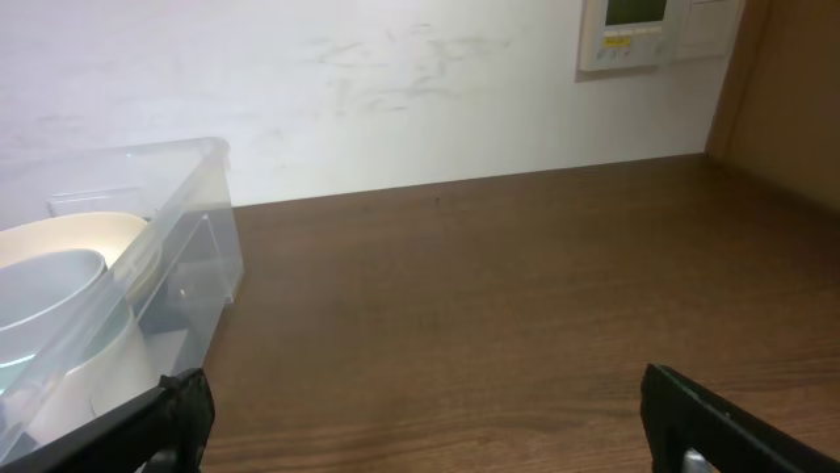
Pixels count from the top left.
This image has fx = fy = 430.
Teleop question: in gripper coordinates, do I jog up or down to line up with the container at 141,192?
down

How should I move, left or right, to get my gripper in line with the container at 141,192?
left

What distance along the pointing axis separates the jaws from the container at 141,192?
32.6 cm

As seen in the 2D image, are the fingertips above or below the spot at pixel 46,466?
above

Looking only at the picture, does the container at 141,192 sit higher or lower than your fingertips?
higher

